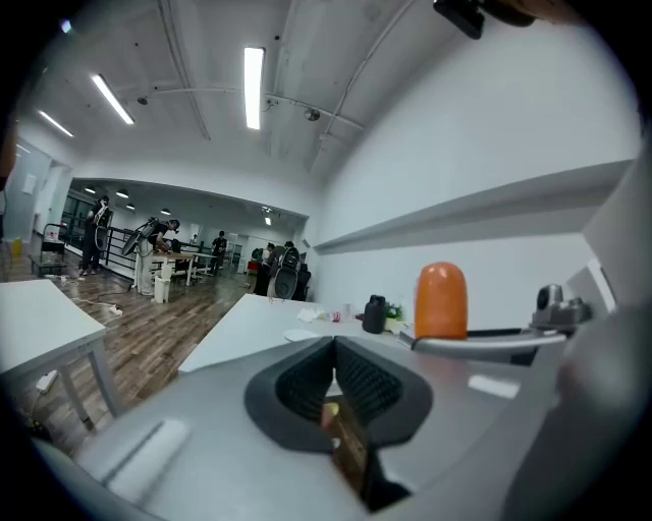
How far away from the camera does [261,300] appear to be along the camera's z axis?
105.1 cm

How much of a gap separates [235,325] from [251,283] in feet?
14.623

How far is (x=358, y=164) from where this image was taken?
1.698 metres

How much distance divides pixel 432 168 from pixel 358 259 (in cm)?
108.5

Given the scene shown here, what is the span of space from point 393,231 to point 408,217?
0.283 meters

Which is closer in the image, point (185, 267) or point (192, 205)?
point (185, 267)

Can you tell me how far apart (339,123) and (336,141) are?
0.953 feet

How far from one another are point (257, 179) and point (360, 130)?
2.061 m

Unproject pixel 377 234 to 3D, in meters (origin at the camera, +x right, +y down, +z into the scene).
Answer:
(0.463, -0.238, 1.388)

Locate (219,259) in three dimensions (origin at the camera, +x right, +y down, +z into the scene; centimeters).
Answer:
(-357.8, 0.2, 446.4)

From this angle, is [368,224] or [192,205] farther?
[192,205]

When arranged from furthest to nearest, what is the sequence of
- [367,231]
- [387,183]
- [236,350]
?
[367,231]
[387,183]
[236,350]

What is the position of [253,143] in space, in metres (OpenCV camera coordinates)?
(-1.517, -2.361, 2.499)

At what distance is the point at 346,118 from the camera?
1.580 metres

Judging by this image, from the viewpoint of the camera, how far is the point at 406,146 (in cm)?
92.5

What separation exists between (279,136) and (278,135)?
0.029 m

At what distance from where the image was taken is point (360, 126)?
163.7cm

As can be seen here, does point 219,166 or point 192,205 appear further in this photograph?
point 192,205

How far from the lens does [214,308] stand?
2.147 meters

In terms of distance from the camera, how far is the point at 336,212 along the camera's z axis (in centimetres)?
205.8

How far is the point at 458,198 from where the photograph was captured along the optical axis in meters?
0.562

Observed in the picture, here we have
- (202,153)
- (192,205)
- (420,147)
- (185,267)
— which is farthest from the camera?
(192,205)

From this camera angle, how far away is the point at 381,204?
1137mm
